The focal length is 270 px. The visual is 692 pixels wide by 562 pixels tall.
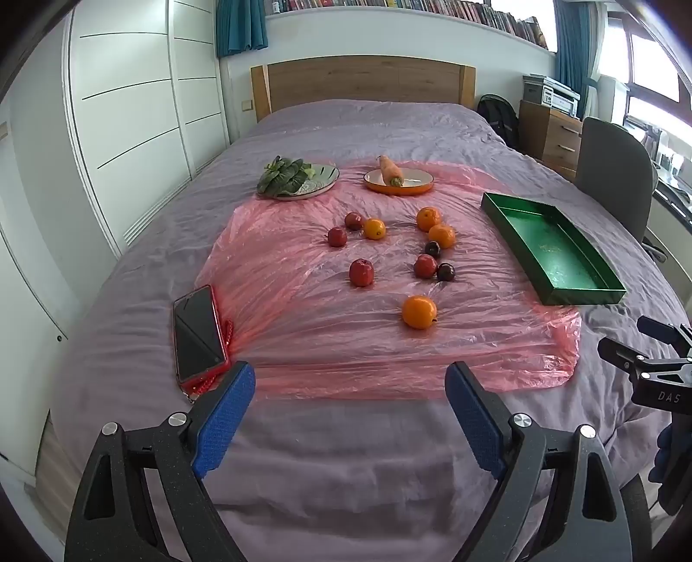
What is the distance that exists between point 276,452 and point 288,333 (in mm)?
137

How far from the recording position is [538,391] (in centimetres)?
21.8

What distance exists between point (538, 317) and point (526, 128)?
6.668 feet

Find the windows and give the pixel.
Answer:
(649, 65)

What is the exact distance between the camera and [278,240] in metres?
0.420

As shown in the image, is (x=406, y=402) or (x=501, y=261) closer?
(x=406, y=402)

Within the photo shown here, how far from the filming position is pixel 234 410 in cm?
8.9

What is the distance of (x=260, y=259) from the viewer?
0.392m

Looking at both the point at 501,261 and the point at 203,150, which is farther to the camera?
the point at 203,150

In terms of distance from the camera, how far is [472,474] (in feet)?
0.569

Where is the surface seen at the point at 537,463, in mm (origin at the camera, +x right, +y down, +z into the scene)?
(53, 48, 48)

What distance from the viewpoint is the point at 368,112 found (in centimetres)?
123.5

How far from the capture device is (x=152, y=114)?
0.763 metres

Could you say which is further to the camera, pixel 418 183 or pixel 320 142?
pixel 320 142

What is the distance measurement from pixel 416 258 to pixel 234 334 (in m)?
0.279

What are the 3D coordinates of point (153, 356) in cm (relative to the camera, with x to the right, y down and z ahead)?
(-26.1, 8.7, 28.0)

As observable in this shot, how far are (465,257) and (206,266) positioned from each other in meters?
0.414

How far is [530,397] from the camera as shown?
215 millimetres
